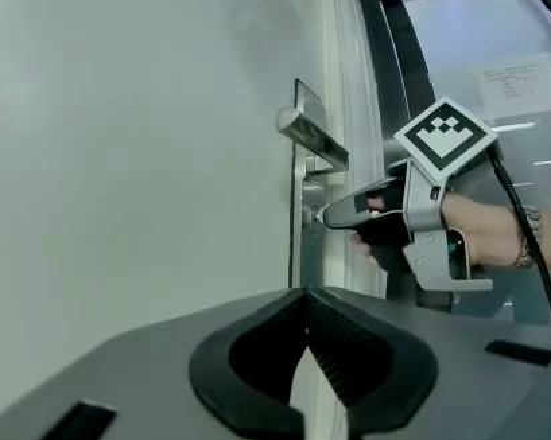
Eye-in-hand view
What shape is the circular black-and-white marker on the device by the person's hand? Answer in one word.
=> Square
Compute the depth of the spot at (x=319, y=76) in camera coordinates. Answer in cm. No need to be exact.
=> 30 centimetres
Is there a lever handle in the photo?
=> Yes, there is one.
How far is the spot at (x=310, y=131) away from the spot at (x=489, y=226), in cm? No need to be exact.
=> 18 centimetres
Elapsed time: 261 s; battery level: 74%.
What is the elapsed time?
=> The elapsed time is 261 s.
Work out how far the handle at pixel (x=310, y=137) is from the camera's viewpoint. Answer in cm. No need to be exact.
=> 17 centimetres
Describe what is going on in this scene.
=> A person's hand, fitted with a gripper-like device carrying a square black-and-white marker, is reaching to the lock area of a pale door. A metal lever sits on a plate just above it. The dark jaws of the camera's own gripper show at the bottom, and a glass panel with a sheet of paper on it is at the right.
